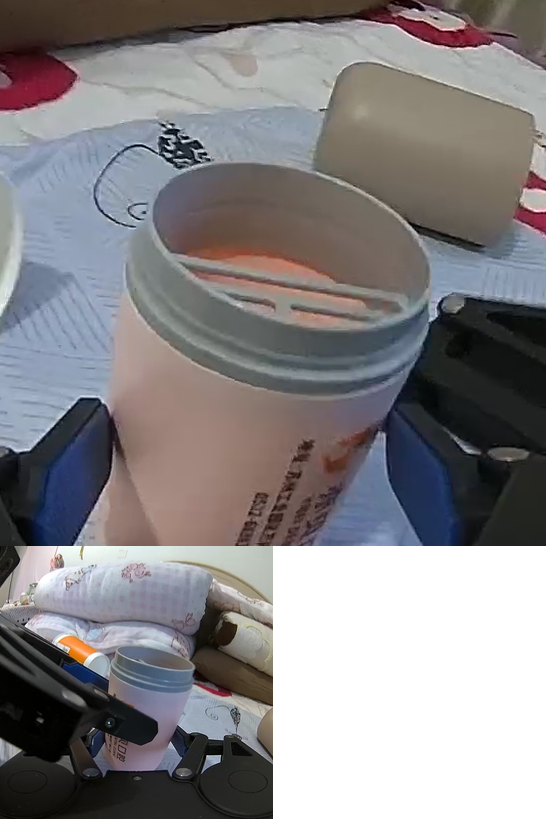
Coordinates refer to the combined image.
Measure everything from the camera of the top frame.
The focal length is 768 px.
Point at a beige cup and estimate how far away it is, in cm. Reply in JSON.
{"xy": [425, 149], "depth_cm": 37.0}
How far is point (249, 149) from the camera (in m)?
0.435
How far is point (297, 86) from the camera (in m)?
0.589
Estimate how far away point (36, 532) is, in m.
0.095
